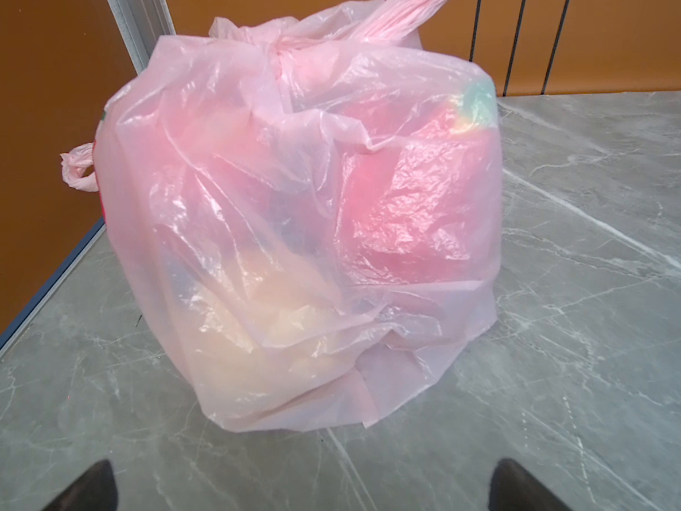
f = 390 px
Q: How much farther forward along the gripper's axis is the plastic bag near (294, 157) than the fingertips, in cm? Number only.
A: 9.4
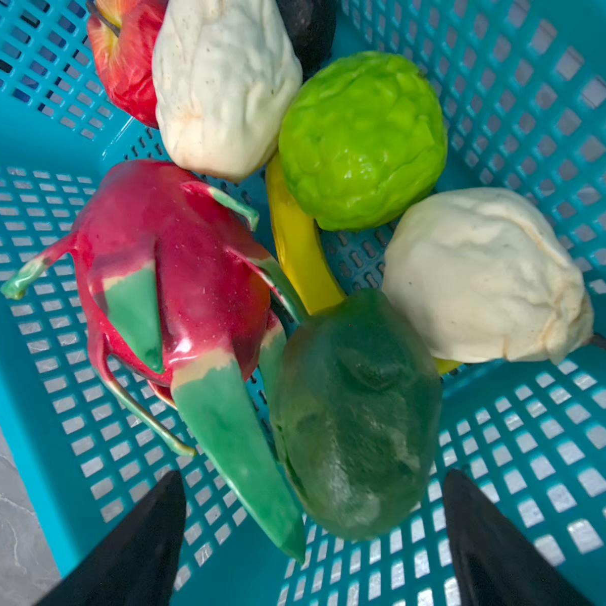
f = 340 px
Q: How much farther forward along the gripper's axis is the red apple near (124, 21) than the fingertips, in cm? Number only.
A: 15.2
